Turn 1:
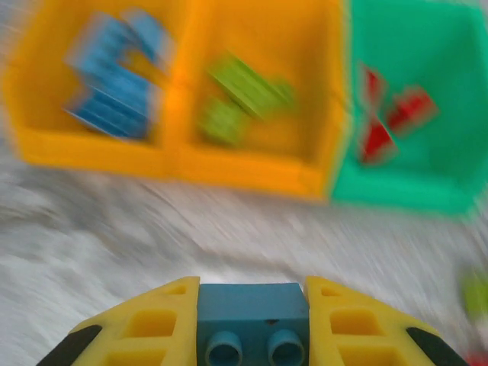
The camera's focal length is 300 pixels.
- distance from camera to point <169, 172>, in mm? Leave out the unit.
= 231
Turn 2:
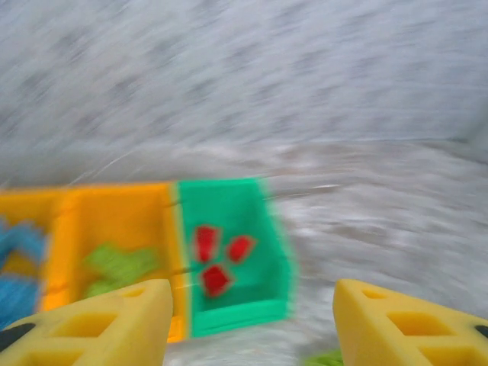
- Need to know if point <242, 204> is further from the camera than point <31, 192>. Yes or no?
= yes
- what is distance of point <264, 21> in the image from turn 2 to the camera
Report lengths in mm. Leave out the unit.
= 427
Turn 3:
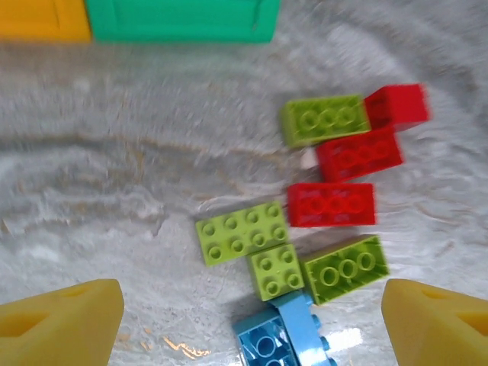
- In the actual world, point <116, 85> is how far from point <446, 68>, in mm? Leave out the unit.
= 307
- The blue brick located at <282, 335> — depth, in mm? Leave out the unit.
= 197
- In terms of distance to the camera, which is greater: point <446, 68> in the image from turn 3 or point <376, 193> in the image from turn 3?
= point <446, 68> in the image from turn 3
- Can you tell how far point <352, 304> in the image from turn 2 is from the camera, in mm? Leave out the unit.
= 77
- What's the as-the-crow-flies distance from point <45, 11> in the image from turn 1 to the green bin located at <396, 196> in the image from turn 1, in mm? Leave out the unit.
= 308
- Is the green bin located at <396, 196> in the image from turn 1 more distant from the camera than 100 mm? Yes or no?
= yes
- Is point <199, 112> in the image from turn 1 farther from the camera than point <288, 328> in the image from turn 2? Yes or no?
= no
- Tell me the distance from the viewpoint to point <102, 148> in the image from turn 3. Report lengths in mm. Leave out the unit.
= 206
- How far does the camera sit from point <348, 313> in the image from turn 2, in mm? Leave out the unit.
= 80
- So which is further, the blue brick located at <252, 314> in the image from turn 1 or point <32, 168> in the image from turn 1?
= point <32, 168> in the image from turn 1
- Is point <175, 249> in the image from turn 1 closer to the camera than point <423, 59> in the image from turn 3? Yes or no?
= yes
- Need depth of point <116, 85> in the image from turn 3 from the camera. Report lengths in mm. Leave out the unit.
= 214
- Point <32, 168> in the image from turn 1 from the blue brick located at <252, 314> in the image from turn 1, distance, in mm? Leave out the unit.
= 277
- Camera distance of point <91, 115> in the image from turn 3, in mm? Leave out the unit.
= 207
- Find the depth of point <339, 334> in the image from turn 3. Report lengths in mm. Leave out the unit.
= 231
